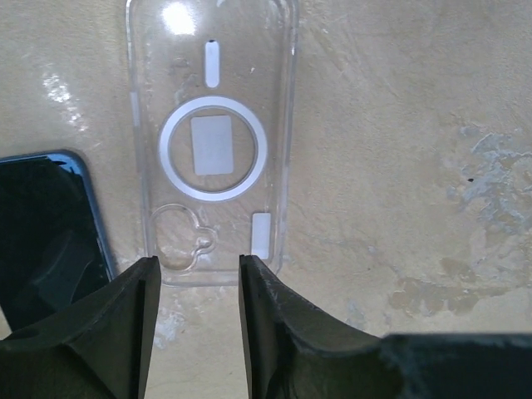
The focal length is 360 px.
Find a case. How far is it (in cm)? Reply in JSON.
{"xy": [209, 47], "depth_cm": 16.5}
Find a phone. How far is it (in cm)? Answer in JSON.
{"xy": [23, 195], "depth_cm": 18.5}
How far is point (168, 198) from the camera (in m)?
0.194
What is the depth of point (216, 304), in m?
0.223
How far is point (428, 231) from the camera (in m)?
0.206
